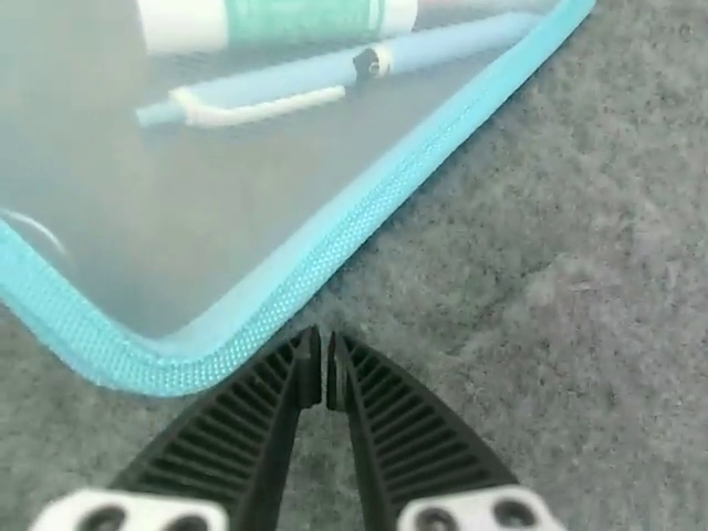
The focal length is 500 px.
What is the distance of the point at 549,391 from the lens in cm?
16.5

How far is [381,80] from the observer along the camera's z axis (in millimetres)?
162

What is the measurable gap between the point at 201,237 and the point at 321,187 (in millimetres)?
38

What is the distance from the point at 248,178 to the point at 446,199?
0.066 metres

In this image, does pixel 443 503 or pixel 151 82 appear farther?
pixel 151 82

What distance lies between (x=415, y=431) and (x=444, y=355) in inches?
2.53

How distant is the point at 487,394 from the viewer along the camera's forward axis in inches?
6.26

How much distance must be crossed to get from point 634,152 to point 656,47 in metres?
0.051

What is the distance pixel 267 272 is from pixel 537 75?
127 mm

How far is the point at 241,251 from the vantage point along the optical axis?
142 millimetres

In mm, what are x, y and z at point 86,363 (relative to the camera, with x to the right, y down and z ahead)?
(-66, 23, 119)

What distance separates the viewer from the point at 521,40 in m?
0.185

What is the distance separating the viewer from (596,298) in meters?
0.176

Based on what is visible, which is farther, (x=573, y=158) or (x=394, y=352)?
(x=573, y=158)

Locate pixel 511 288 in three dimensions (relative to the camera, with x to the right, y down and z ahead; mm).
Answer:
(50, 7, 168)

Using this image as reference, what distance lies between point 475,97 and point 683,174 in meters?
0.093

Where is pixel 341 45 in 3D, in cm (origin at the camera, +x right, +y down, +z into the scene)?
(-0.7, -7.0, 16.0)

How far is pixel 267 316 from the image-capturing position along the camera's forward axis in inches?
5.20

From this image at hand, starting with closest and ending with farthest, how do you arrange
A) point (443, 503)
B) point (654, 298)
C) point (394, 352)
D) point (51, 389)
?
1. point (443, 503)
2. point (51, 389)
3. point (394, 352)
4. point (654, 298)

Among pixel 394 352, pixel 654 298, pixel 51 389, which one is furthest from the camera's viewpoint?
pixel 654 298

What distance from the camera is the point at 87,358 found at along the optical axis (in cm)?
11.8

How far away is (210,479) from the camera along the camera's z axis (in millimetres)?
84
